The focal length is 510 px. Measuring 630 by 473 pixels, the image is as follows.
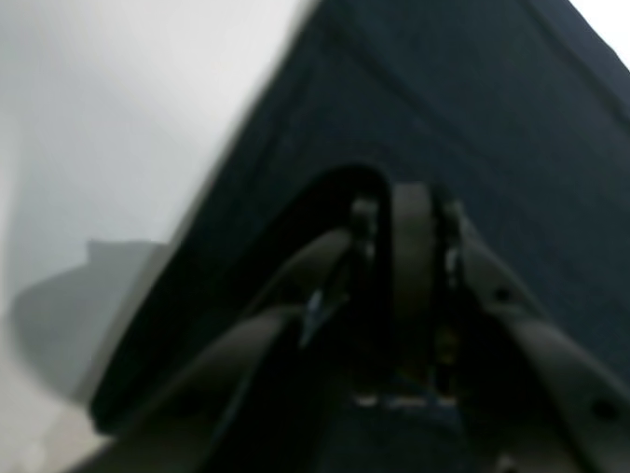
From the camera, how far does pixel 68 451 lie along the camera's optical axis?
16.0 centimetres

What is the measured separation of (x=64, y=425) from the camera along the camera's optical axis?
0.16 meters

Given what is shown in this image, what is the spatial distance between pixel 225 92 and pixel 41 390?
112 mm

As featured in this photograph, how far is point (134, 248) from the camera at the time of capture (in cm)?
17.6

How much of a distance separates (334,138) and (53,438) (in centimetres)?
13.4

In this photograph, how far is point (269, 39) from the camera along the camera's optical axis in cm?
20.4

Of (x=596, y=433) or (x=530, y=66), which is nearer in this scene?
(x=596, y=433)

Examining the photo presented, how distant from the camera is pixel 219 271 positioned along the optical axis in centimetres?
18.2

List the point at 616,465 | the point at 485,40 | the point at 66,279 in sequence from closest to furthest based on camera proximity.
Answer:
1. the point at 616,465
2. the point at 66,279
3. the point at 485,40

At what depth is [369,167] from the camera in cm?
20.7

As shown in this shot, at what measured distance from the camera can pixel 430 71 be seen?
22.7 centimetres

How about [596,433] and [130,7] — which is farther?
[130,7]

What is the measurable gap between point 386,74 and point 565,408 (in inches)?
7.30

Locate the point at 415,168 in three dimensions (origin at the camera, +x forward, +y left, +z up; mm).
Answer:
(215, -44, 29)

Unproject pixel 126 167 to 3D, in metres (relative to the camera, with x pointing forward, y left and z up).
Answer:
(0.180, 0.061, 0.023)

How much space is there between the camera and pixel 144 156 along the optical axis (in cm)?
18.2

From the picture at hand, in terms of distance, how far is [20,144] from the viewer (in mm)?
172

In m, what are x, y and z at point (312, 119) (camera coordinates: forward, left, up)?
(0.203, 0.000, 0.046)

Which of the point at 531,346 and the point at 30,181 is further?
the point at 30,181

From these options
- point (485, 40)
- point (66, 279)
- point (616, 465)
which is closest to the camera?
point (616, 465)

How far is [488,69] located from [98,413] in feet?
0.71

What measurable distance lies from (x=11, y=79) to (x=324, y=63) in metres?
0.11
